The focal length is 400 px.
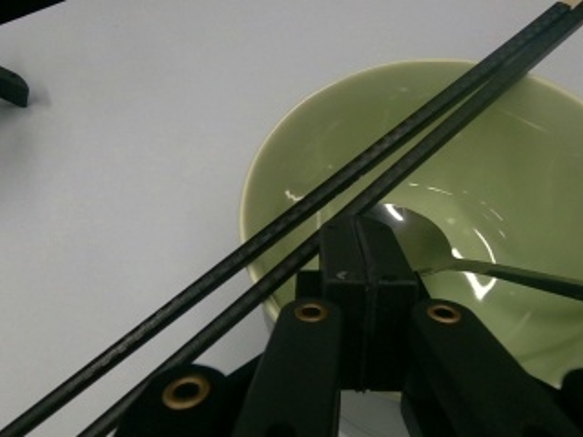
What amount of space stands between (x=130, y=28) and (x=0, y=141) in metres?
0.130

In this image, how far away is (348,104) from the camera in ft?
0.507

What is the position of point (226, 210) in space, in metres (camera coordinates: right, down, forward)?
(-0.034, -0.004, 0.213)

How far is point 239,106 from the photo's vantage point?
254 millimetres

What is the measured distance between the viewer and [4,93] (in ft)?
0.912

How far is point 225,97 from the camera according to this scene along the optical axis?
0.261 metres

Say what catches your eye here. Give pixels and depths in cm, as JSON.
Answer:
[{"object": "pale green glazed bowl", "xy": [512, 182], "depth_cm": 15.4}]

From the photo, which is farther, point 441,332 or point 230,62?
point 230,62

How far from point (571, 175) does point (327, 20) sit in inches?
8.45

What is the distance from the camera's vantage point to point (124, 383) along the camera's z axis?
0.174 meters

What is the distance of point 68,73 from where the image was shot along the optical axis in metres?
0.304

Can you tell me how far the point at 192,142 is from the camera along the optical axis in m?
0.244

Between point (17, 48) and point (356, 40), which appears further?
point (17, 48)

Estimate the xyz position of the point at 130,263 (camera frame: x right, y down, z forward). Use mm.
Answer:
(-82, 23, 206)

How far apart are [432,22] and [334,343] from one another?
0.276 m

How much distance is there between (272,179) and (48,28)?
1.044 feet

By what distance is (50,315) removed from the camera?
7.75 inches

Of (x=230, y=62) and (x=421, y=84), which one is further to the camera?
(x=230, y=62)
